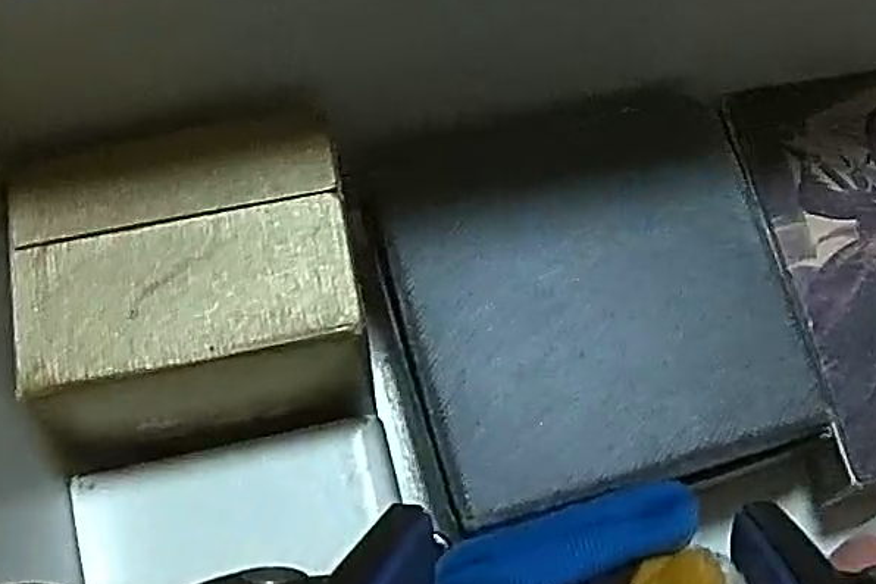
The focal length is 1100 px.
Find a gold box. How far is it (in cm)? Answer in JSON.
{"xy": [182, 284], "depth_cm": 16.5}
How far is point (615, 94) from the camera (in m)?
0.21
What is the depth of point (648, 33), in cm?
19.8
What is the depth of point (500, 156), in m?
0.21
